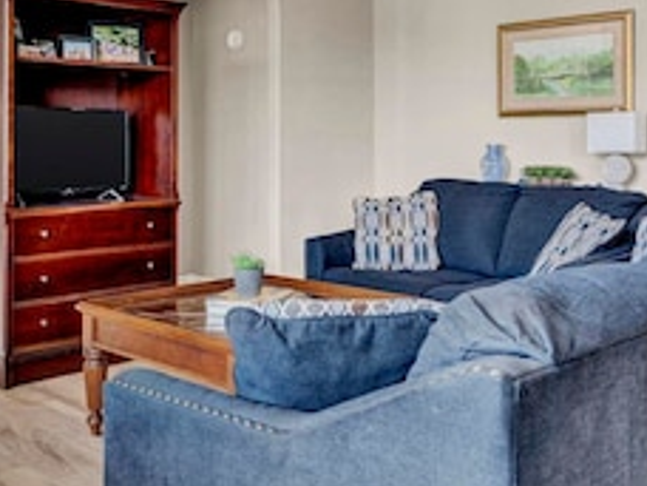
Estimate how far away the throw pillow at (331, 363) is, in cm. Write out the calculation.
Endpoints: (223, 323), (437, 320)
Physical size ≈ 38.7 cm
Size in the image = √((437 - 223)² + (323 - 320)²) = 214 px
Focal length ≈ 890 px
Depth = focal length · physical size / size in the image = 890 · 38.7 / 214 = 160.9 cm
